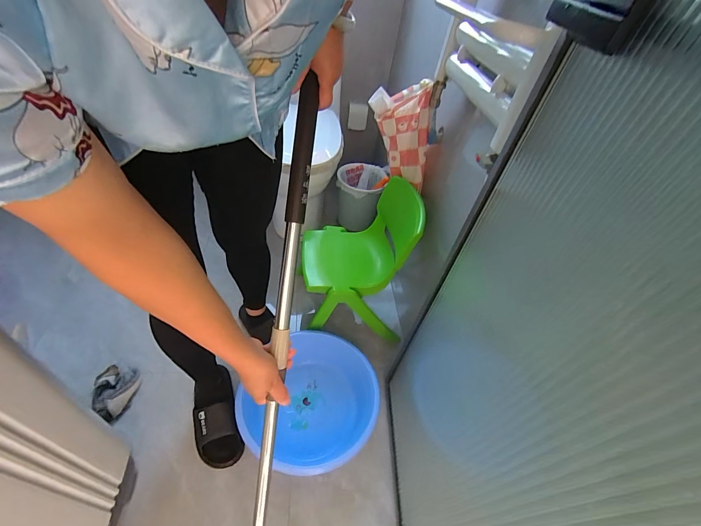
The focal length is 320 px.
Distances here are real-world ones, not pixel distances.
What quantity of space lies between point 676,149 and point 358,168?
1.437 m

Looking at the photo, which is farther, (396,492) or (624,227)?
(396,492)

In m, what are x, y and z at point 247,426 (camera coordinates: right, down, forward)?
(-0.259, 0.413, 0.804)

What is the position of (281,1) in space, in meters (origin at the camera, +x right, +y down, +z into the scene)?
(-0.036, -0.138, 0.168)

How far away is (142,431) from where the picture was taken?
0.895 meters

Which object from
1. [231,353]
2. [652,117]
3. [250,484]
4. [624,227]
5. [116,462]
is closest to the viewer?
[652,117]

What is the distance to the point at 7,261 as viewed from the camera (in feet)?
4.128

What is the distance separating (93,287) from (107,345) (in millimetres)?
317

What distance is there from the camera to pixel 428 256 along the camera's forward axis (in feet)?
3.508

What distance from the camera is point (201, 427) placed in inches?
33.94

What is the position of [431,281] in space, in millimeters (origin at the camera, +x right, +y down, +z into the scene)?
(270, 61, 1060)

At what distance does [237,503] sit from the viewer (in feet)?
2.592

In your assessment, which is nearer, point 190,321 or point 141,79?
point 141,79

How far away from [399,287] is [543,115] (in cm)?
97.9

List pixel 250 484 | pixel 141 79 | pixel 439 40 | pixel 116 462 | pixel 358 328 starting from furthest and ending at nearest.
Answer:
pixel 358 328, pixel 439 40, pixel 250 484, pixel 116 462, pixel 141 79

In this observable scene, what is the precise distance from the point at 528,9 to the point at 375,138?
122.5 centimetres

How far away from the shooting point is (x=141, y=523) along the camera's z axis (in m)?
0.774

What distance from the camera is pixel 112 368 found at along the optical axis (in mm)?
974

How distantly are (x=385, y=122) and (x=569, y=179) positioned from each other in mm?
768

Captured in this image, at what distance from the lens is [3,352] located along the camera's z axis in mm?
402

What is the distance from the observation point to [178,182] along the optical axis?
2.505 feet

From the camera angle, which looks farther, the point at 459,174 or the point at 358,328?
the point at 358,328

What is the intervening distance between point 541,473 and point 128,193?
2.569 ft
